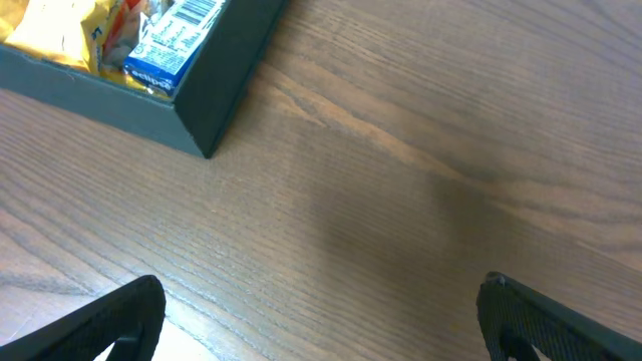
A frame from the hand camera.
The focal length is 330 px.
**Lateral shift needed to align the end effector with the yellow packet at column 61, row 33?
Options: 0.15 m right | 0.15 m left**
0.15 m left

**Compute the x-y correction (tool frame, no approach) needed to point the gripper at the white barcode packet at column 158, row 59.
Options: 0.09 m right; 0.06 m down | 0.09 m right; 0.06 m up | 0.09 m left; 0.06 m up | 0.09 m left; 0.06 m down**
0.09 m left; 0.06 m up

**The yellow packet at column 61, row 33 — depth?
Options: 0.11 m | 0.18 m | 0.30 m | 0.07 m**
0.18 m

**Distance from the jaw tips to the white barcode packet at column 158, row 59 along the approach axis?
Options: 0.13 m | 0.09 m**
0.13 m

